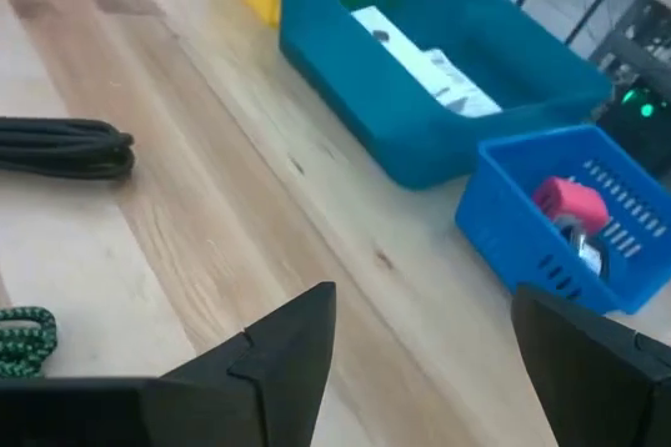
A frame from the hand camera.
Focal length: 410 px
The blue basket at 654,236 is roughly one hundred thirteen millimetres across.
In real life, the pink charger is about fifty-one millimetres long.
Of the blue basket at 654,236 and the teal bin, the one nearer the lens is the blue basket.
